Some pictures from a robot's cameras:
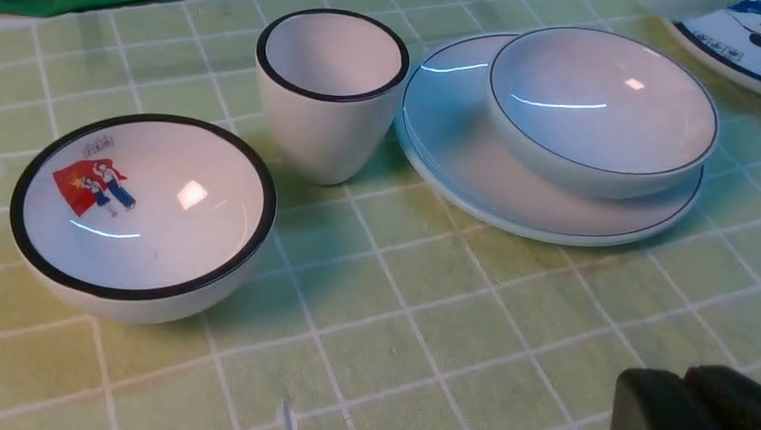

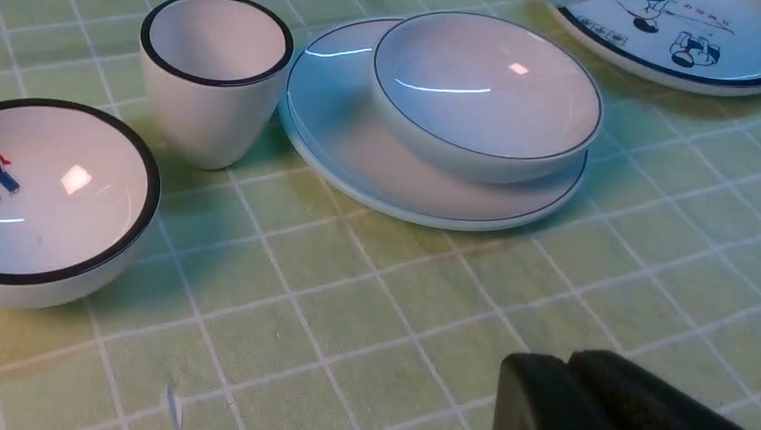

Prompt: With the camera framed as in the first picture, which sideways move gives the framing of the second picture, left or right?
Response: right

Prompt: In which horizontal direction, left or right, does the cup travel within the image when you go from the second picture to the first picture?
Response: right

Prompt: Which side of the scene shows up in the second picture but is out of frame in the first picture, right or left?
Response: right

